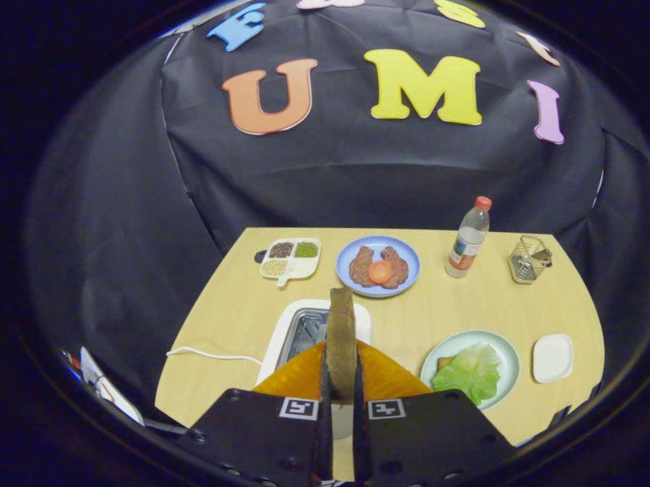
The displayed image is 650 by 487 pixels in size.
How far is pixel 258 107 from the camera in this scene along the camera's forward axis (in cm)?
53.2

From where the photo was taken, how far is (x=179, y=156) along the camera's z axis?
0.60 m

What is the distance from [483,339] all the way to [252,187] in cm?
82.7

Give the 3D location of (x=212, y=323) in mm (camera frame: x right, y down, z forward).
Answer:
(-271, 212, 430)

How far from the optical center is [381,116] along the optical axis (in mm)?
531

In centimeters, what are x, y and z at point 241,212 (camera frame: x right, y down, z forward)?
(-32.4, -13.6, 79.0)

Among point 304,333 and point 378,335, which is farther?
point 378,335

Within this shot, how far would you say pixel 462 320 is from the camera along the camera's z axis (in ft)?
1.19

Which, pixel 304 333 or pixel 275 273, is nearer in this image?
pixel 304 333

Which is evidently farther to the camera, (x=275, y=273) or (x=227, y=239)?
(x=227, y=239)

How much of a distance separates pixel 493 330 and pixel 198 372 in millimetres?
632

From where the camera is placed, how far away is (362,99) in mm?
501

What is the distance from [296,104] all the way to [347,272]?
58.5 cm

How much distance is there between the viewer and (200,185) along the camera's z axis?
69.8 cm

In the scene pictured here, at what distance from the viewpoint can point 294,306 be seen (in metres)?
0.28

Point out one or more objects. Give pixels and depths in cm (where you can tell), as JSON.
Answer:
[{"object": "white cord", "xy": [205, 354]}, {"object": "bottle", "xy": [468, 238], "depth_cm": 38.4}, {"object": "white toaster", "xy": [286, 338], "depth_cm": 23.8}, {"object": "small white tray", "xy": [552, 358]}, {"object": "blue plate", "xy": [378, 244], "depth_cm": 57.4}, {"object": "divided tray", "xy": [290, 258], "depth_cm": 55.2}]

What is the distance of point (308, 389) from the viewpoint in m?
0.07

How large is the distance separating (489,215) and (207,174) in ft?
3.54
